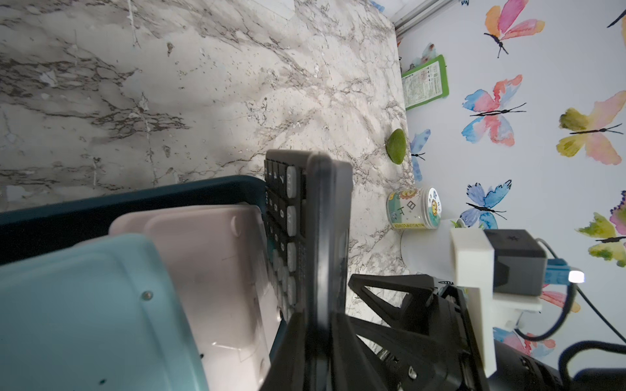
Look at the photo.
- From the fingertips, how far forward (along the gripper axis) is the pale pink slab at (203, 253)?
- 3.3 centimetres or so.
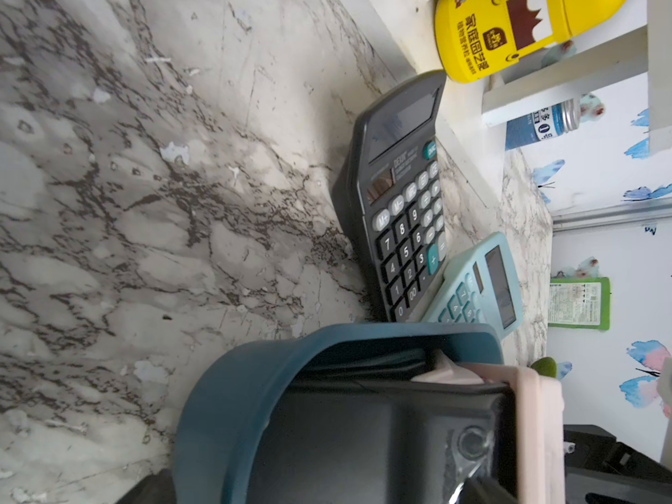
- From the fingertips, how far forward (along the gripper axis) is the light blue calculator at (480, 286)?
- 23.3 centimetres or so.
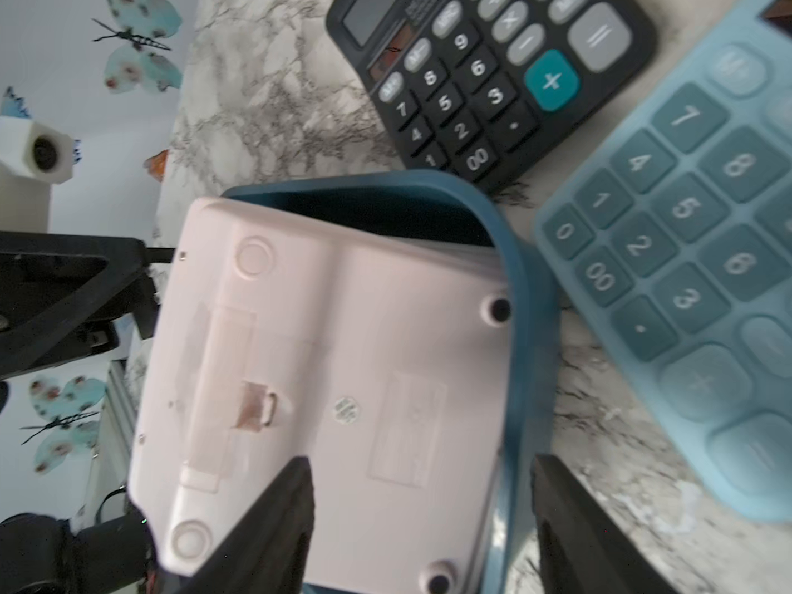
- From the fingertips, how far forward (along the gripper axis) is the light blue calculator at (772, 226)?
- 3.8 centimetres or so.
